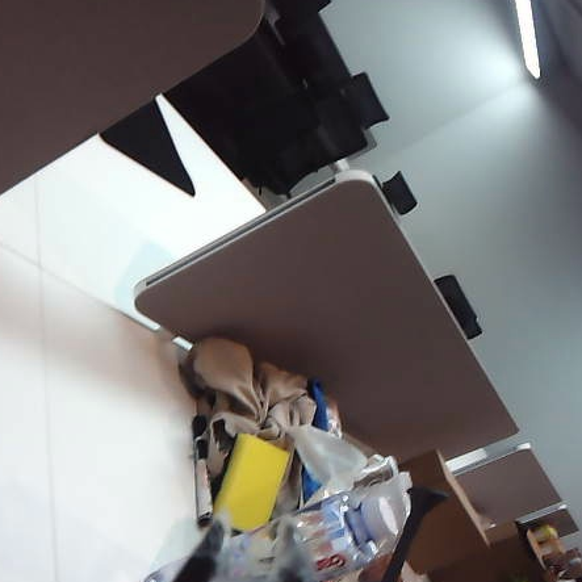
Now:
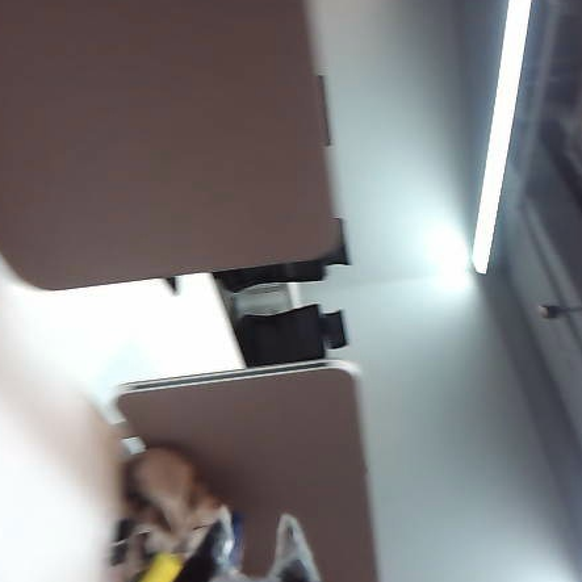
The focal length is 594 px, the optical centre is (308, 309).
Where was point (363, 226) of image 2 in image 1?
[394, 77]
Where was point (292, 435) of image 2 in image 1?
[337, 278]
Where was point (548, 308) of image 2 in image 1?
out of view
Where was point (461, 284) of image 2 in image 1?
[521, 97]
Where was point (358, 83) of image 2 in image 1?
out of view
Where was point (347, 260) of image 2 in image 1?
[383, 114]
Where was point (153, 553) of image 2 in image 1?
[234, 436]
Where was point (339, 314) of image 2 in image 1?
[399, 177]
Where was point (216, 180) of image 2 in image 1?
out of view
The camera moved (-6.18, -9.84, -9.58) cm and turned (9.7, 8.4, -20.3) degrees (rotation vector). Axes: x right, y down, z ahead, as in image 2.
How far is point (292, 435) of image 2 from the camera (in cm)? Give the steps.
In image 1: (337, 278)
Lens distortion: small
Without the rotation = (337, 278) rotated by (-9.7, -8.4, 20.3) degrees = (242, 374)
Shift in y = 374 - 435 = -61 px
Pixels from centre = 374 - 309 = 65 px
Depth = (focal length · move down - pixels from centre · move ahead) / shift = (594 · (-9.84) - 65 · (-9.58)) / (-61) = (-5844.96 - (-622.7)) / (-61) = -5222.26 / (-61) = 85.6 cm
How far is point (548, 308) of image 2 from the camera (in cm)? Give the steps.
In image 1: out of view, so can't triangulate
Depth by eye ≈ 477.2 cm
